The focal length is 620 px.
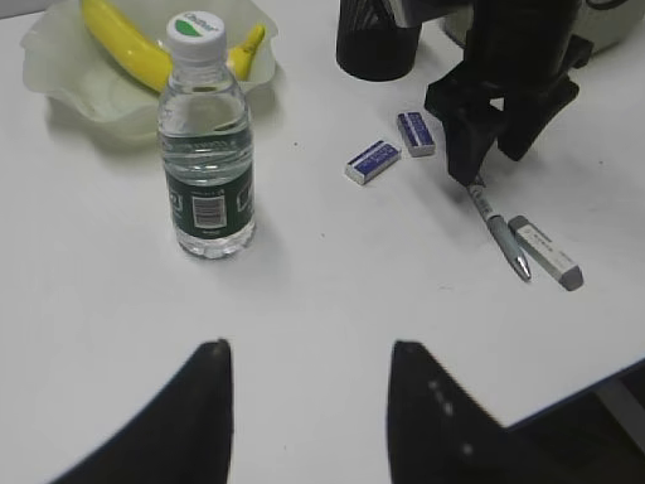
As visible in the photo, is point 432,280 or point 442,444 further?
point 432,280

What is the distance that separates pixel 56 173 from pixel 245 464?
27.9 cm

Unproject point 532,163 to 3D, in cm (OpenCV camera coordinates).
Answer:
(17.5, -6.6, 52.5)

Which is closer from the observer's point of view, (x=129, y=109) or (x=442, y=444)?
(x=442, y=444)

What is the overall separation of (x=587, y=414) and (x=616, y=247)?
2.156 ft

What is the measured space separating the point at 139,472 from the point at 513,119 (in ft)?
1.333

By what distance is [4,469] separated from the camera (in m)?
0.338

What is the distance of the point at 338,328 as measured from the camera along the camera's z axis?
0.409 meters

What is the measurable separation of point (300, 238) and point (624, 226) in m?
0.247

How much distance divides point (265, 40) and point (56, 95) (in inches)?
6.96

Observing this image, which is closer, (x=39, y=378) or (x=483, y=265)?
(x=39, y=378)

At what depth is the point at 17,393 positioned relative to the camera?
365 mm

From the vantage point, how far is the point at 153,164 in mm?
496

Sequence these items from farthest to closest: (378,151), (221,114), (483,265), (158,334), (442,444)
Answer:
(378,151) > (483,265) > (158,334) > (221,114) > (442,444)

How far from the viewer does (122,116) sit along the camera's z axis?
1.489 feet

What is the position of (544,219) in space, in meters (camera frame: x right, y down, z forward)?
(0.170, -0.017, 0.484)

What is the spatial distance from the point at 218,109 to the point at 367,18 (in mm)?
248

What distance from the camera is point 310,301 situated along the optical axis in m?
0.420

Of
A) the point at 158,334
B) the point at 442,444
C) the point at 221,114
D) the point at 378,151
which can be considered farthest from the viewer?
the point at 378,151

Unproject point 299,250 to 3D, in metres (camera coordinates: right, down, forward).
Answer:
(-0.017, 0.006, 0.449)

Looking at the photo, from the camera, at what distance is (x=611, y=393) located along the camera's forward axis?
1.034 metres

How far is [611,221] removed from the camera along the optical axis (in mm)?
487

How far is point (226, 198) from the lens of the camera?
0.391 m
